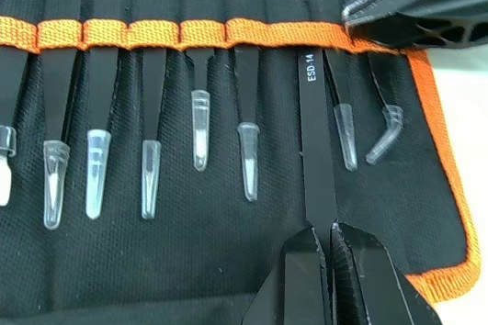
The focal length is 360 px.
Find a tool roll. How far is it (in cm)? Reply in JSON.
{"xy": [123, 306], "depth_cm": 9.4}
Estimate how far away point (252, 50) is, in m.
0.122
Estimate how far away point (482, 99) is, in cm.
14.6
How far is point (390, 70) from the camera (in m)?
0.130
